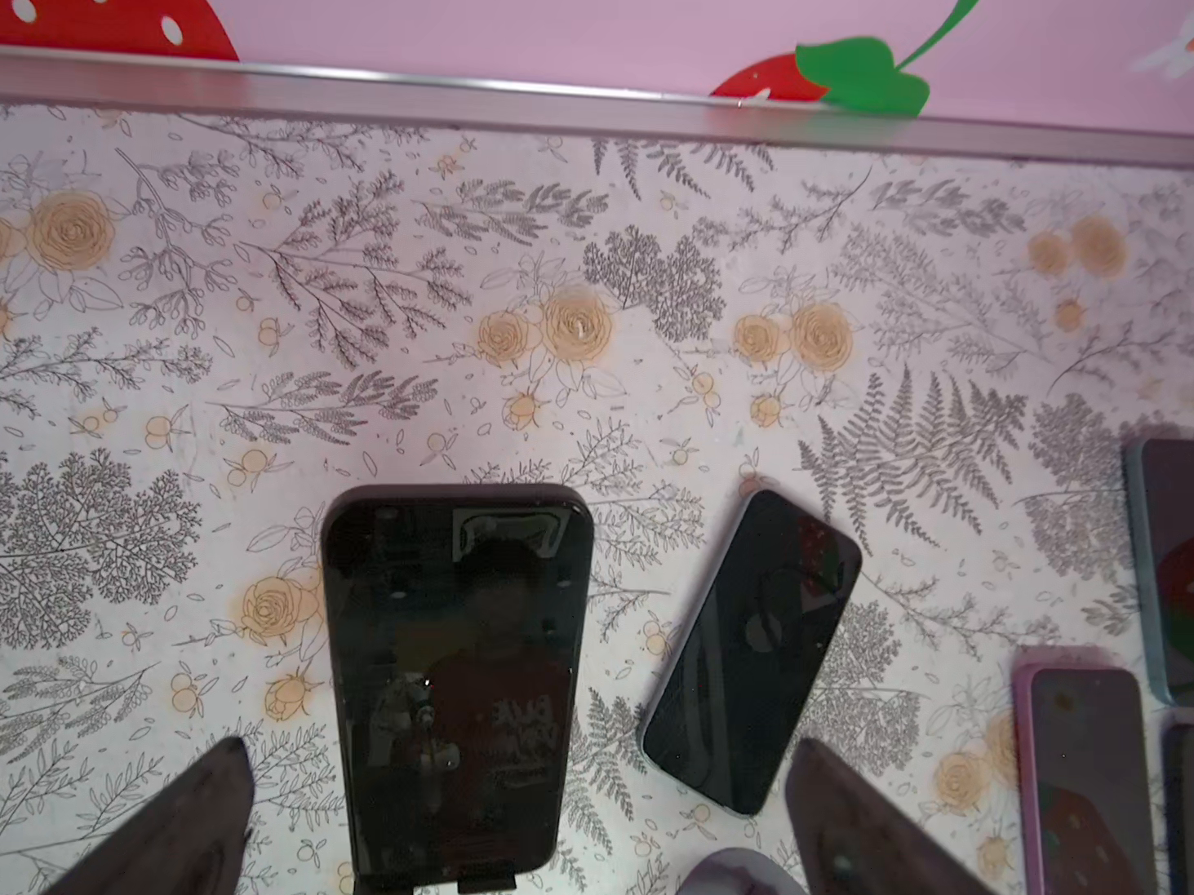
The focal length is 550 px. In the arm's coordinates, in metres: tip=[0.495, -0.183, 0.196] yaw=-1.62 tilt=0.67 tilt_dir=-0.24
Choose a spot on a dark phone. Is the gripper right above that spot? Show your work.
Dark phone: pixel (455, 571)
Where the gripper would land: (494, 682)
Offset right in the image ≈ -0.011 m
Offset up in the image ≈ 0.028 m
Image right, in the arm's axes = (cos(yaw), sin(yaw)) = (cos(-1.62), sin(-1.62)) = (-0.049, -0.999)
Image up, in the arm's axes = (-sin(yaw), cos(yaw)) = (0.999, -0.049)
Move = offset right * image right + offset up * image up = -0.011 * (-0.049, -0.999) + 0.028 * (0.999, -0.049) = (0.029, 0.010) m
Target = tip + move = (0.495, -0.183) + (0.029, 0.010) = (0.524, -0.173) m
Distance to move = sqrt(0.029^2 + 0.010^2) = 0.031 m
Lined up (within 0.02 m)? 0.031 >= 0.02, so no
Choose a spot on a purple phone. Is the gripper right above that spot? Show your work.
Purple phone: pixel (1076, 704)
Where the gripper would land: (494, 682)
Offset right in the image ≈ 0.319 m
Offset up in the image ≈ -0.039 m
Image right, in the arm's axes = (cos(yaw), sin(yaw)) = (cos(-1.62), sin(-1.62)) = (-0.049, -0.999)
Image up, in the arm's axes = (-sin(yaw), cos(yaw)) = (0.999, -0.049)
Move = offset right * image right + offset up * image up = 0.319 * (-0.049, -0.999) + (-0.039) * (0.999, -0.049) = (-0.055, -0.317) m
Target = tip + move = (0.495, -0.183) + (-0.055, -0.317) = (0.440, -0.500) m
Distance to move = sqrt((-0.055)^2 + (-0.317)^2) = 0.322 m
Lined up (within 0.02 m)? 0.322 >= 0.02, so no
